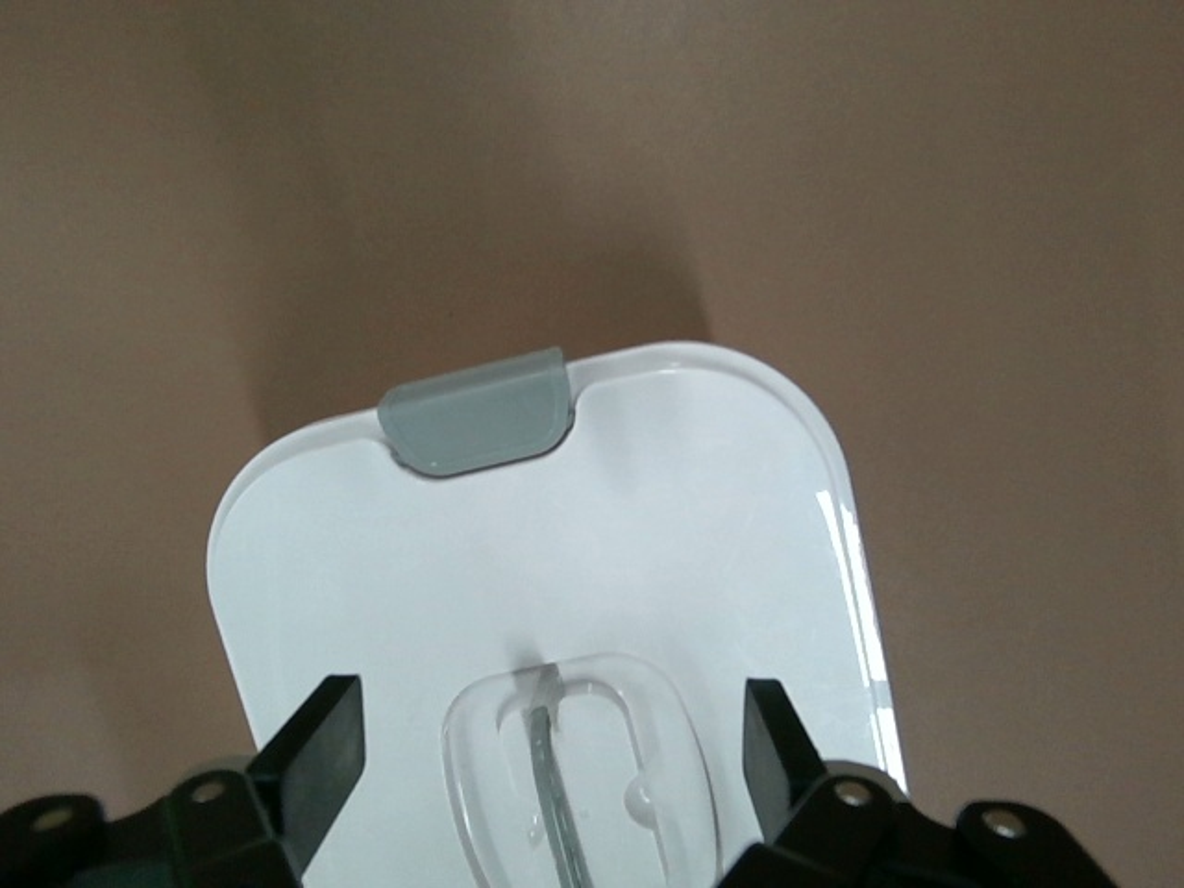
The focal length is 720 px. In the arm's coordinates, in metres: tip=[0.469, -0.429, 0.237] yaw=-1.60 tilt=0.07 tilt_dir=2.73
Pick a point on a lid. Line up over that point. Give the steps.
Lid: at (552, 620)
Going straight down, the gripper lands at: (575, 591)
Offset right in the picture ≈ -0.009 m
Offset up in the picture ≈ -0.011 m
Picture right, in the arm's axes = (cos(yaw), sin(yaw)) = (cos(-1.60), sin(-1.60)) = (-0.029, -1.000)
Picture up, in the arm's axes = (-sin(yaw), cos(yaw)) = (1.000, -0.029)
Move = offset right × picture right + offset up × picture up = -0.009 × (-0.029, -1.000) + (-0.011) × (1.000, -0.029) = (-0.011, 0.009) m
Target = tip + move = (0.469, -0.429) + (-0.011, 0.009) = (0.458, -0.420) m
Length of the move = √((-0.011)² + 0.009²) = 0.014 m
Lined up already (within 0.02 m)? 0.014 < 0.02, so yes
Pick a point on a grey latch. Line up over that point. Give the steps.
Grey latch: at (504, 411)
Going straight down, the gripper lands at: (575, 591)
Offset right in the picture ≈ -0.022 m
Offset up in the picture ≈ 0.064 m
Picture right, in the arm's axes = (cos(yaw), sin(yaw)) = (cos(-1.60), sin(-1.60)) = (-0.029, -1.000)
Picture up, in the arm's axes = (-sin(yaw), cos(yaw)) = (1.000, -0.029)
Move = offset right × picture right + offset up × picture up = -0.022 × (-0.029, -1.000) + 0.064 × (1.000, -0.029) = (0.065, 0.020) m
Target = tip + move = (0.469, -0.429) + (0.065, 0.020) = (0.534, -0.409) m
Length of the move = √(0.065² + 0.020²) = 0.068 m
Lined up already (within 0.02 m)? 0.068 ≥ 0.02, so no
